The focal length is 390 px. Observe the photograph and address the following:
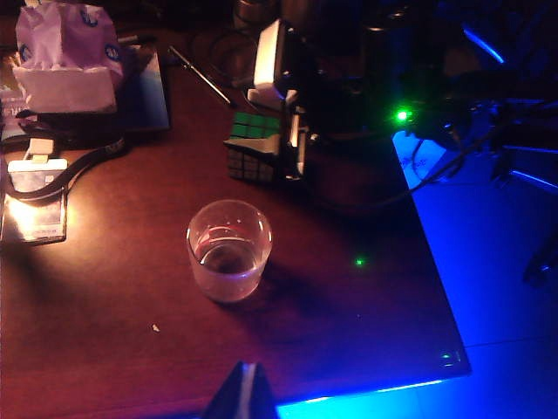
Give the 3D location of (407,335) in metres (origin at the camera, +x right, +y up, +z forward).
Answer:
(0.135, -0.140, 0.443)

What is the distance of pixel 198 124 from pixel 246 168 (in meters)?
0.108

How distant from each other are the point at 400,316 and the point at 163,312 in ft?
0.861

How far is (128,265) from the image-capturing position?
433mm

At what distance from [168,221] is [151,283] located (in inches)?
3.03

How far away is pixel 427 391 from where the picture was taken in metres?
1.196

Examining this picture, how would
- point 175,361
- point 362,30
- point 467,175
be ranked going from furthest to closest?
point 467,175
point 175,361
point 362,30

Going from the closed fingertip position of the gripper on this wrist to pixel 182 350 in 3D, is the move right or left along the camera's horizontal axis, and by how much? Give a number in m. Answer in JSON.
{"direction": "left", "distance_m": 0.095}

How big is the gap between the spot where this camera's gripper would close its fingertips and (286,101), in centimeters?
33.2

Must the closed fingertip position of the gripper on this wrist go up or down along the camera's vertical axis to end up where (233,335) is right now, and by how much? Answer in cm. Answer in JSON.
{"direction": "down", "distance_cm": 9.3}

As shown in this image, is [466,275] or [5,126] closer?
[5,126]

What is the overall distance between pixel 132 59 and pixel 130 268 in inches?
12.22

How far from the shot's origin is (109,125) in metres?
0.507

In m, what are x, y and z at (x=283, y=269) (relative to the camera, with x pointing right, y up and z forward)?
(-0.003, -0.069, 0.461)

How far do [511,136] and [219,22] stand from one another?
50.0cm

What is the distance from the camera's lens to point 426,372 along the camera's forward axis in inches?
16.77

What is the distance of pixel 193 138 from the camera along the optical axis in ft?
1.747

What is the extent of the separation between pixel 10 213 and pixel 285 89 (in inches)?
13.08

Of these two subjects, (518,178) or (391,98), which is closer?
(391,98)

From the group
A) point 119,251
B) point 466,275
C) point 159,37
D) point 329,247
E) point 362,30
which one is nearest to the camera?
point 362,30

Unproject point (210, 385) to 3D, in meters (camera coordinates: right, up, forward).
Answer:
(-0.074, -0.171, 0.389)

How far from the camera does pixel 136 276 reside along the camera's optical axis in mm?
429

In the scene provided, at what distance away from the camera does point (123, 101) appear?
529 mm

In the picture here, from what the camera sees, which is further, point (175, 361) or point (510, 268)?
point (510, 268)

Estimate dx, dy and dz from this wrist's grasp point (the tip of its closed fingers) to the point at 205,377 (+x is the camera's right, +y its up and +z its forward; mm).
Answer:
(-71, -126, 296)

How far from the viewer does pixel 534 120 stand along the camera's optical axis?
1.146 ft

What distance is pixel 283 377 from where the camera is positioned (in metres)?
0.403
